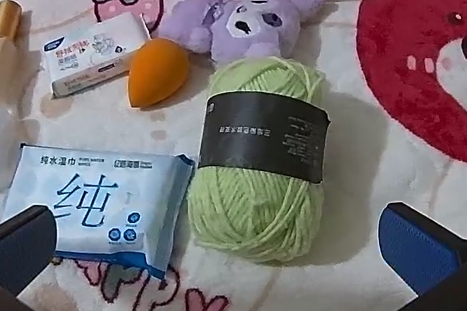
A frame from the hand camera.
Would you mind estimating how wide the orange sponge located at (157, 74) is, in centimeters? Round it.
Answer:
Around 4 centimeters
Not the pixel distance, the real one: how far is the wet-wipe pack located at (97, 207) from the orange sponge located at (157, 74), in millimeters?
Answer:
Around 99 millimeters
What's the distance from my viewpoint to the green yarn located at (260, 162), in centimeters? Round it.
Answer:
Around 26 centimeters
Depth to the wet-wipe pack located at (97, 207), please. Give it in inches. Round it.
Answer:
Around 12 inches
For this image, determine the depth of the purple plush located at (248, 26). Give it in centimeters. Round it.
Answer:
Around 34 centimeters
